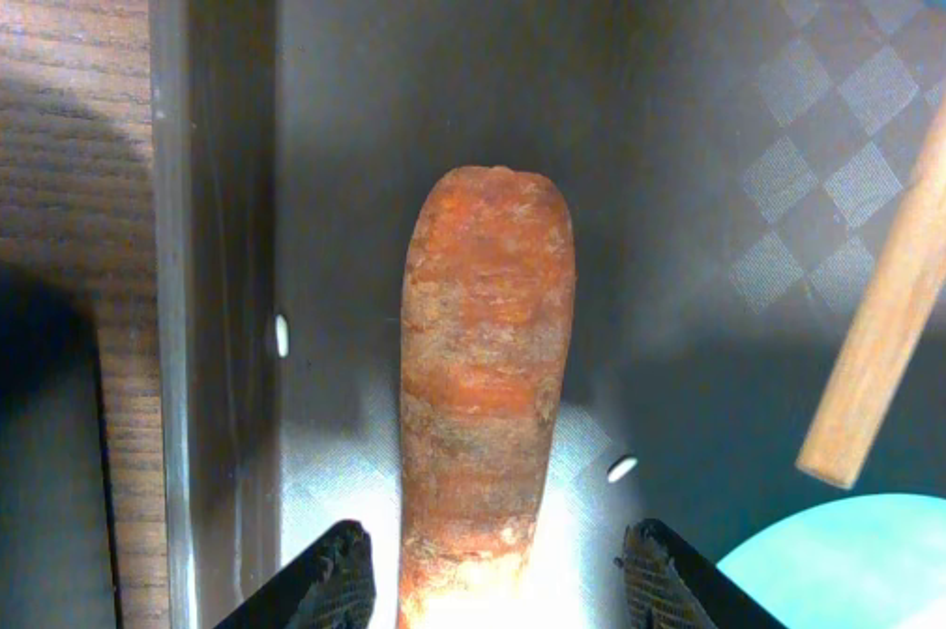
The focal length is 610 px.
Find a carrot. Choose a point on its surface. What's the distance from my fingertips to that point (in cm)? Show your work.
Where the fingertips would meet: at (487, 553), depth ~ 9.5 cm
Carrot: at (491, 268), depth ~ 8.5 cm
Forward = object depth - fingertip depth = 8.5 - 9.5 = -1.0 cm
Right of the fingertips ~ 0.1 cm
Down from the fingertips ~ -4.3 cm
Total distance = sqrt(forward**2 + right**2 + down**2) = sqrt((-1.0)**2 + 0.1**2 + (-4.3)**2) = 4.4 cm
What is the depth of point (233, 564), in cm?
11.1
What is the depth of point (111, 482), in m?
0.114
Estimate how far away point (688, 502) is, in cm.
12.5
